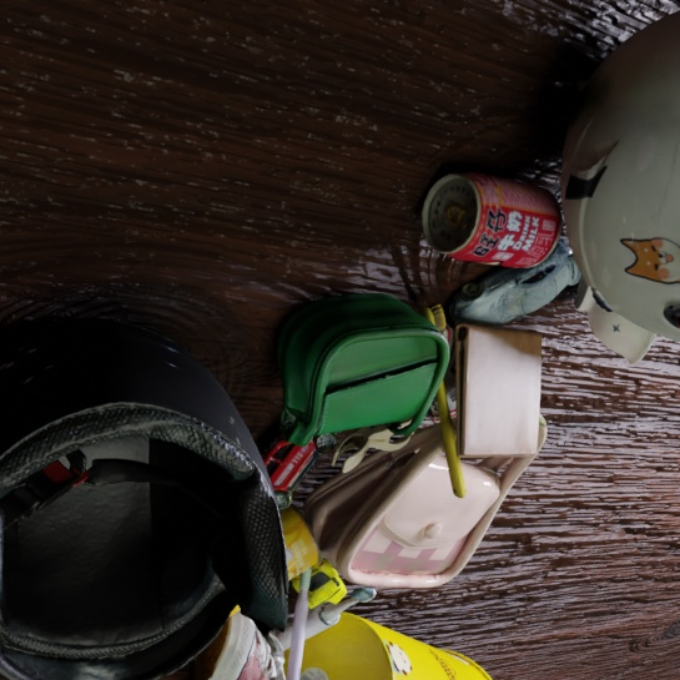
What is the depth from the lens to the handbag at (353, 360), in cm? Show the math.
Opposite edges: (278, 362), (448, 362)
True size across the view ~ 13.8 cm
Size in pixels = 448 - 278 = 170 px
Focal length ~ 1140 px
Distance from the camera = focal length * true size / size in pixels = 1140 * 13.8 / 170 = 92.5 cm
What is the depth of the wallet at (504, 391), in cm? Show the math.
Opposite edges: (499, 328), (499, 456)
True size across the view ~ 11.2 cm
Size in pixels = 456 - 328 = 128 px
Distance from the camera = focal length * true size / size in pixels = 1140 * 11.2 / 128 = 99.8 cm
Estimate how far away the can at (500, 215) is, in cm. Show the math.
Opposite edges: (422, 208), (559, 233)
True size across the view ~ 10.8 cm
Size in pixels = sqrt((559 - 422)**2 + (233 - 208)**2) = 139 px
Distance from the camera = focal length * true size / size in pixels = 1140 * 10.8 / 139 = 88.6 cm
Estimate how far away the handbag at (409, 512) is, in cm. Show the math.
Opposite edges: (306, 515), (534, 457)
True size across the view ~ 22.7 cm
Size in pixels = sqrt((534 - 306)**2 + (515 - 457)**2) = 235 px
Distance from the camera = focal length * true size / size in pixels = 1140 * 22.7 / 235 = 110.1 cm
